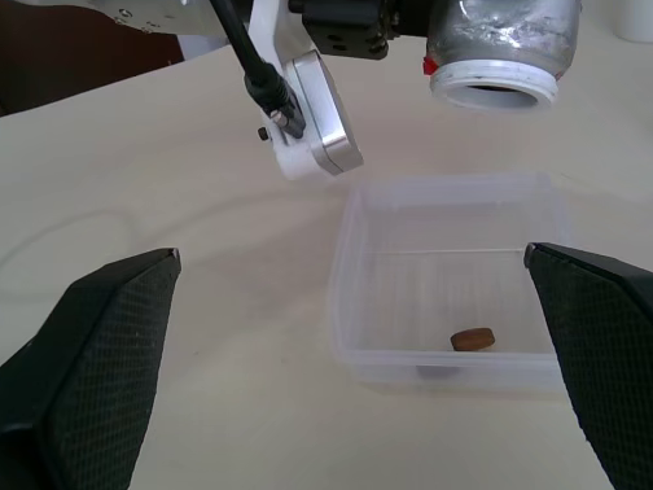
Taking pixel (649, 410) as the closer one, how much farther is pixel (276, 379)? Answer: 0.178 meters.
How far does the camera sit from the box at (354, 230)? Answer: 0.310 meters.
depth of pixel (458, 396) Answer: 0.226 meters.
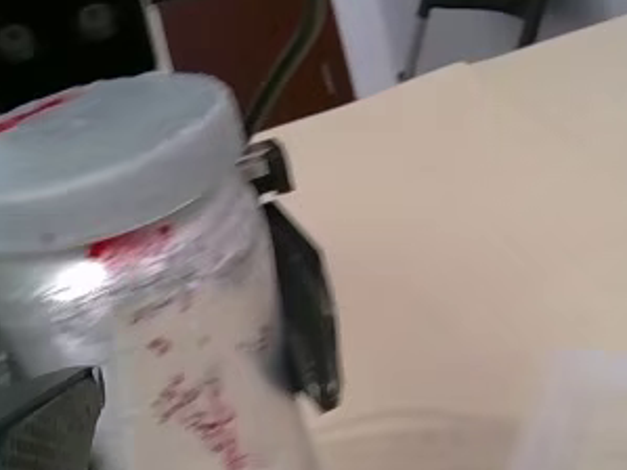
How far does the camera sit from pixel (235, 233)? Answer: 0.141 meters.
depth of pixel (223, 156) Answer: 0.138 meters.
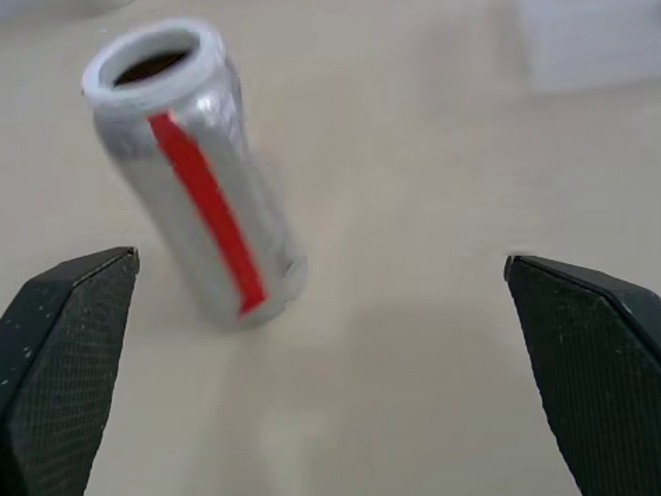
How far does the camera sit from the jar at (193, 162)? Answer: 0.153 meters.
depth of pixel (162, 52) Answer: 0.159 meters.
